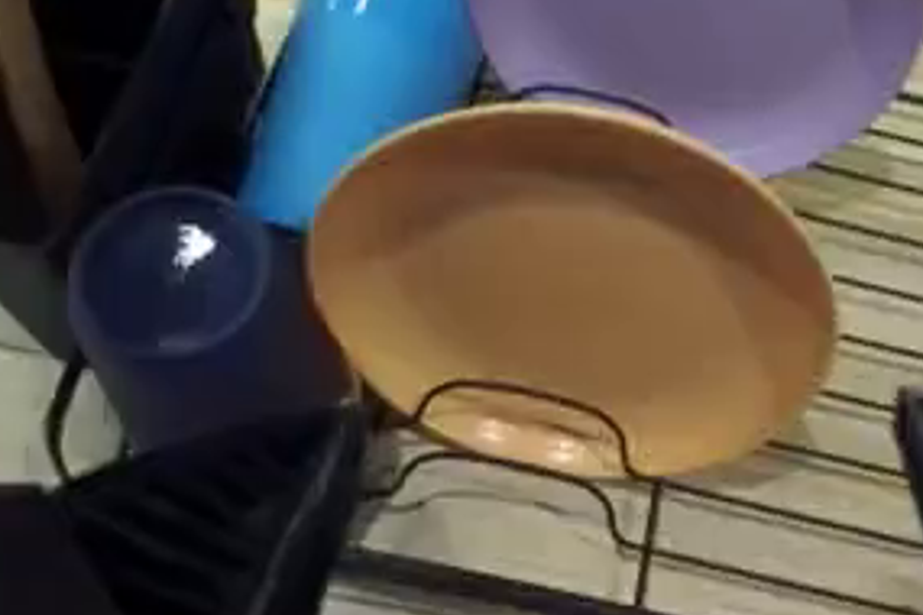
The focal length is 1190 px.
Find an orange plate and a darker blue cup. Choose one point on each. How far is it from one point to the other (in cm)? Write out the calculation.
Orange plate: pixel (558, 257), depth: about 39.7 cm
Darker blue cup: pixel (205, 347), depth: about 29.8 cm
Gap in the image plane: about 8.9 cm
Depth gap = 39.7 - 29.8 = 9.9 cm
Total distance = sqrt(gap in the image plane^2 + depth gap^2) = sqrt(8.9^2 + 9.9^2) = 13.3 cm
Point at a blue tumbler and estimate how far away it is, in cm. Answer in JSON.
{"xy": [380, 59], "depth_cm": 43.7}
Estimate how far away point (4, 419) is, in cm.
44.6
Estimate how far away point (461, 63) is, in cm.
46.4
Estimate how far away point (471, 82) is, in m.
0.479
